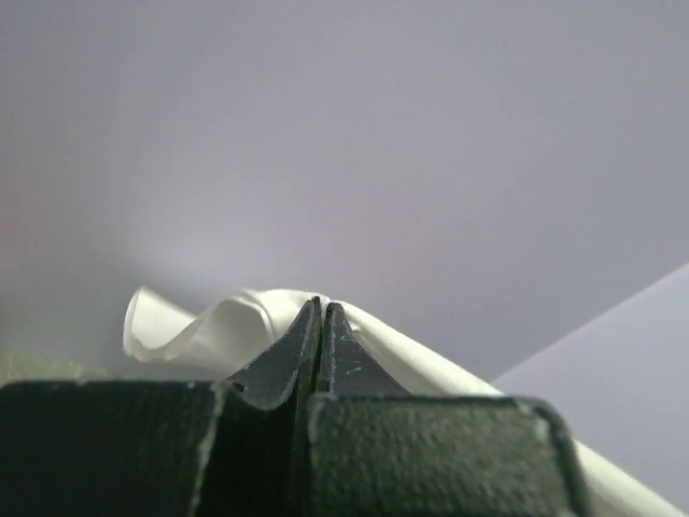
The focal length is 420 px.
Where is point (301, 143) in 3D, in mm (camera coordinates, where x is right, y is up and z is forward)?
(-44, 127, 457)

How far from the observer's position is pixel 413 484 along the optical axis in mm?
29

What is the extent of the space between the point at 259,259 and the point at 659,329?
76.3 cm

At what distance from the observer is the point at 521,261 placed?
67.2cm

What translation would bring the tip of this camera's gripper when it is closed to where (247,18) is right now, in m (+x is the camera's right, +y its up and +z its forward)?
(-0.077, 0.228, 0.212)

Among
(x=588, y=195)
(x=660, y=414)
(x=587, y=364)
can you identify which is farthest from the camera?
(x=587, y=364)

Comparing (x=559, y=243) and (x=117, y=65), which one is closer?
(x=117, y=65)

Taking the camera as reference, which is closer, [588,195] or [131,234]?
[131,234]

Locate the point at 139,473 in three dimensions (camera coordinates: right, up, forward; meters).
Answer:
(-0.015, -0.015, 0.030)

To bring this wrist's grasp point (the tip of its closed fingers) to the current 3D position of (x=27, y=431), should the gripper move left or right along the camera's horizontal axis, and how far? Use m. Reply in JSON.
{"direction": "left", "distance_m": 0.018}

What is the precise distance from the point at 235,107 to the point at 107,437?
428mm

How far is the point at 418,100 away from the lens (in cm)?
44.2

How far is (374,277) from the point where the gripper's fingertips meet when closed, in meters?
0.49

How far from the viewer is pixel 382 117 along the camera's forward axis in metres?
0.45

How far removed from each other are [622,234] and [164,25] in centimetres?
69.9

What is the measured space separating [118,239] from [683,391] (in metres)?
0.94

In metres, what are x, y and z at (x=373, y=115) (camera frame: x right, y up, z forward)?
(0.032, 0.154, 0.446)

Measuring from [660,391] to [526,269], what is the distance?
0.36 meters

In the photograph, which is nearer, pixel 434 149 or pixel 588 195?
pixel 434 149

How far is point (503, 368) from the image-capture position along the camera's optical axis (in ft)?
3.10

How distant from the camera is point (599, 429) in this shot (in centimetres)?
80.5

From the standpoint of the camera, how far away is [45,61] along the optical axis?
356 millimetres

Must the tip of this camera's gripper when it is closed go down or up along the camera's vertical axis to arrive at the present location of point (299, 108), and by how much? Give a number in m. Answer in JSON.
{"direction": "up", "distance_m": 0.173}

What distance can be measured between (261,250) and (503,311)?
468 millimetres

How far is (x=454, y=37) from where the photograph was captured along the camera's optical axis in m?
0.40

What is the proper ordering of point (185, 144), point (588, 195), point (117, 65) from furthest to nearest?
point (588, 195)
point (185, 144)
point (117, 65)

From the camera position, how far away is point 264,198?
1.641ft
